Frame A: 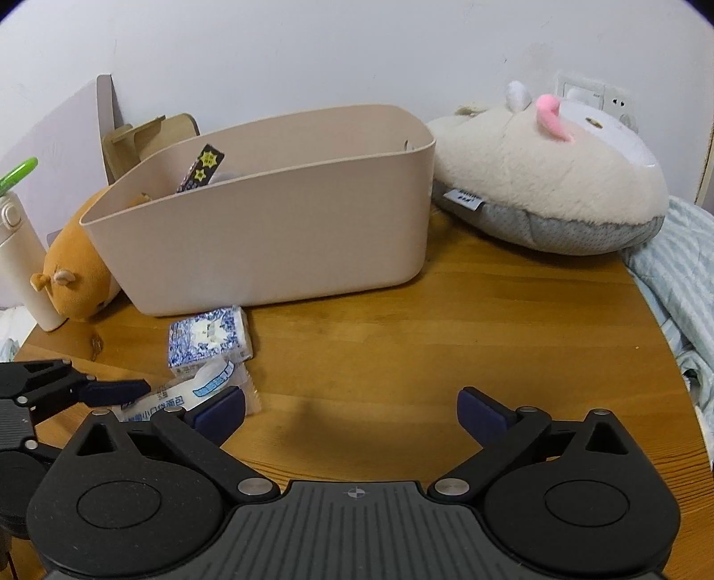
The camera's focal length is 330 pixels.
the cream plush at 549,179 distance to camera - 0.208 m
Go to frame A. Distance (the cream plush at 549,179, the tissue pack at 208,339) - 0.284 m
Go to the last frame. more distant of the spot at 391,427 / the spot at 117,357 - the spot at 117,357
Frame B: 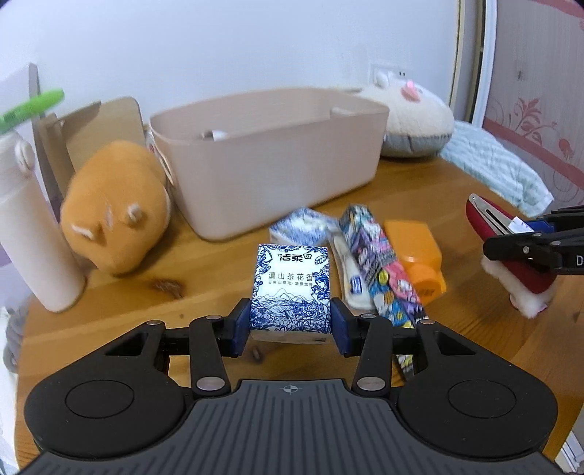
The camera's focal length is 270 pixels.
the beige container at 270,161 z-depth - 0.247 m
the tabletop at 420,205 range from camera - 0.352 m
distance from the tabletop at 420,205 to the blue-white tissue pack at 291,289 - 0.283 m
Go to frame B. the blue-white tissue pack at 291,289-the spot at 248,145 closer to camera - the blue-white tissue pack at 291,289
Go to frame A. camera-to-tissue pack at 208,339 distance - 0.228 m
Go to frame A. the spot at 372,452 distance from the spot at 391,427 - 0.020 m
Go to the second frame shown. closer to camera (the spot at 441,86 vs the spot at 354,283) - the spot at 354,283
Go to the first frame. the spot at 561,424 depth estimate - 0.079 m
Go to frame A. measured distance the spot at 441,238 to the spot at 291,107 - 0.344 m
